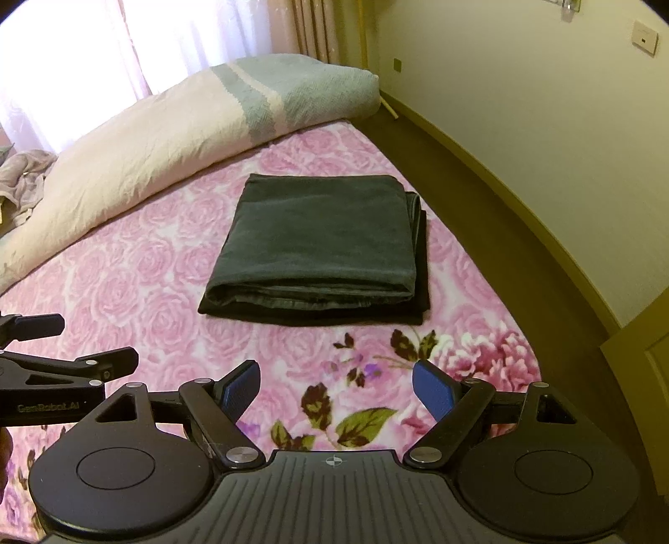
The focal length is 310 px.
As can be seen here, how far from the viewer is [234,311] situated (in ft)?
1.606

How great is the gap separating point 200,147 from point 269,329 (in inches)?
20.31

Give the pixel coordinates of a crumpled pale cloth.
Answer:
(25,176)

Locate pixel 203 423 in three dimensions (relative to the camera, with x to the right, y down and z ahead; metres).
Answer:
(-0.032, 0.032, 0.070)

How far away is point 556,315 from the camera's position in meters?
0.961

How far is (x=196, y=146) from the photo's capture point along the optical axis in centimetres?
67.0

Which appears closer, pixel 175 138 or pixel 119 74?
pixel 175 138

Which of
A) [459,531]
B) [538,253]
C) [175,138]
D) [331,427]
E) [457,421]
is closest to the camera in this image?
[459,531]

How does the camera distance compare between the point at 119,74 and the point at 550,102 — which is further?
the point at 119,74

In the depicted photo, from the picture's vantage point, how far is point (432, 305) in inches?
18.42

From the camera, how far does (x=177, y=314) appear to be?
20.34 inches

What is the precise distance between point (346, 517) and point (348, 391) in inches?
15.15

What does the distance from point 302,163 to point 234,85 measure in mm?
452

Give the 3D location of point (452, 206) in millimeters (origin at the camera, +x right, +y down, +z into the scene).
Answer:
(553, -400, 1312)

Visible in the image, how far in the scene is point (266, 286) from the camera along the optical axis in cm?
46.5

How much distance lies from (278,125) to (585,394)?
4.224 ft

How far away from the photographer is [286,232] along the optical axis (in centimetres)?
51.4

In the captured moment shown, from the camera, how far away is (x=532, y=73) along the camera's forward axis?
2.610ft
